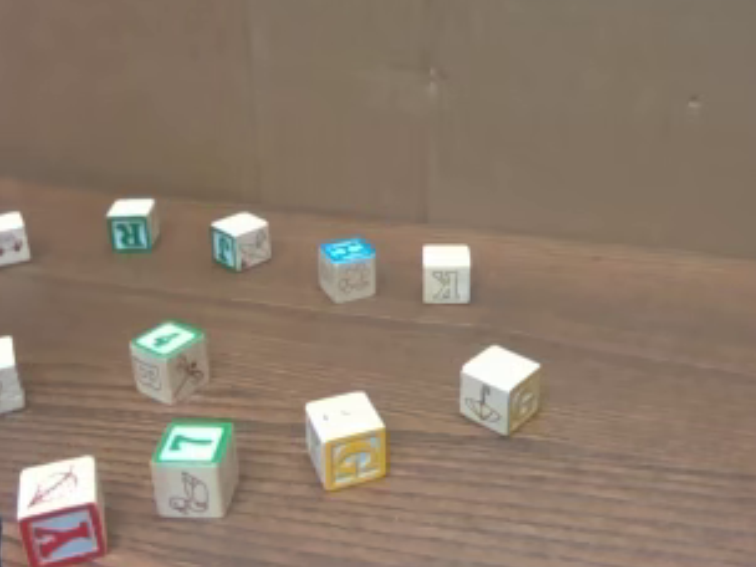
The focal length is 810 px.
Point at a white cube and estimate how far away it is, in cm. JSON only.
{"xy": [498, 394], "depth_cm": 39.6}
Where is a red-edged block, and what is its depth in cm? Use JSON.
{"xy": [63, 538], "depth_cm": 32.2}
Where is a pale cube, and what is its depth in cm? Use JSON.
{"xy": [195, 453], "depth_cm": 34.6}
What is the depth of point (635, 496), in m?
0.365
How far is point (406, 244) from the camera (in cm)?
61.3
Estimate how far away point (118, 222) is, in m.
0.587
